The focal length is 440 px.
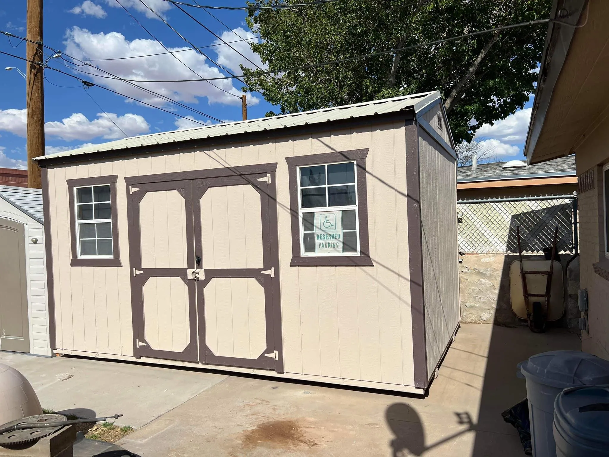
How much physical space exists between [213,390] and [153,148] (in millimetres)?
3119

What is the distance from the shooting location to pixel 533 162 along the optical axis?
6488mm

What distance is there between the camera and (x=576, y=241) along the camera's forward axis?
7.00 metres

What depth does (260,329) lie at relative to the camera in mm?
5117

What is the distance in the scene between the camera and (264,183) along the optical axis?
509cm

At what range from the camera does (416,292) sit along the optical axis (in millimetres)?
4387

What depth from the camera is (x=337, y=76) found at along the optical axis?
12.7m

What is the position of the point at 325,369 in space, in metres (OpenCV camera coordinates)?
(0.23, 1.56, 4.80)

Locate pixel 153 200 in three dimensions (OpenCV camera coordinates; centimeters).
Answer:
(-198, -36, 571)

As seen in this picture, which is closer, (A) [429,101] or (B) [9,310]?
(A) [429,101]

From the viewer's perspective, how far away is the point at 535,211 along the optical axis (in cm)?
772

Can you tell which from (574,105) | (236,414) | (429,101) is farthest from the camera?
(429,101)

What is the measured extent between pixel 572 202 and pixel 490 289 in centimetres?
193

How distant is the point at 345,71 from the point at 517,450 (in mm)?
11064

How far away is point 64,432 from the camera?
2539 millimetres

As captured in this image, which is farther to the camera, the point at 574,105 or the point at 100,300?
the point at 100,300

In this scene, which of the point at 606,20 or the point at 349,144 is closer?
the point at 606,20

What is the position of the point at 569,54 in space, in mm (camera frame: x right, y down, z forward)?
(1391, -915, 2285)

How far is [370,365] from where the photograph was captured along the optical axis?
15.0 ft

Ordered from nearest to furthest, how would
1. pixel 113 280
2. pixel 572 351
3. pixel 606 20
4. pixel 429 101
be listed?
pixel 606 20, pixel 572 351, pixel 429 101, pixel 113 280

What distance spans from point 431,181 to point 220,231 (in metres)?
2.60

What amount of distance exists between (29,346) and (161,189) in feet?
11.2

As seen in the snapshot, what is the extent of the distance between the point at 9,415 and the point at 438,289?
4.45 m
